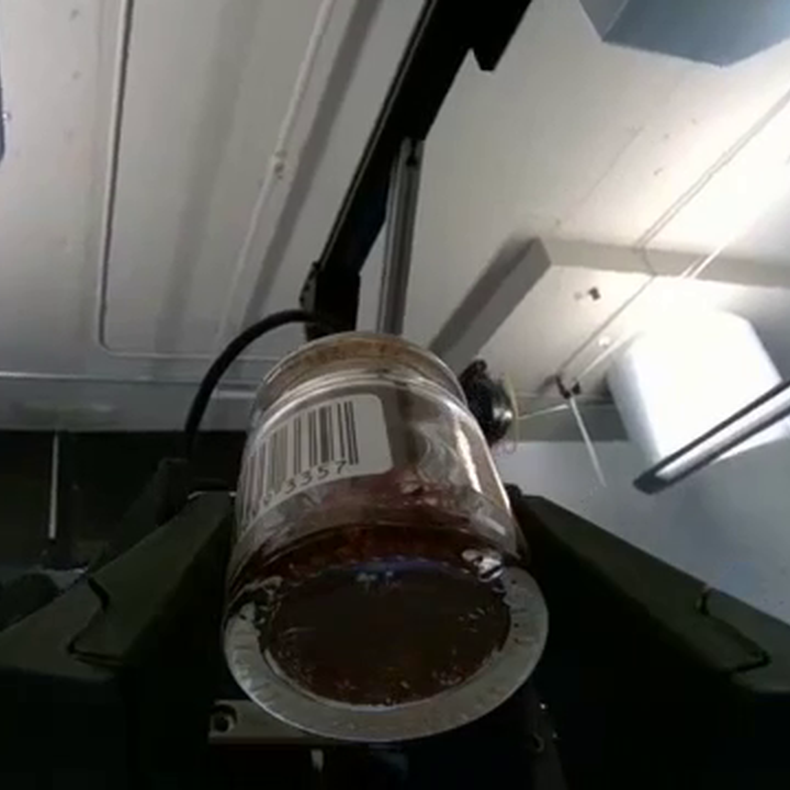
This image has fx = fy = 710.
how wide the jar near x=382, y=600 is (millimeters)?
36 millimeters
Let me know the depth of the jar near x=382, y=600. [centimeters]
8 centimeters
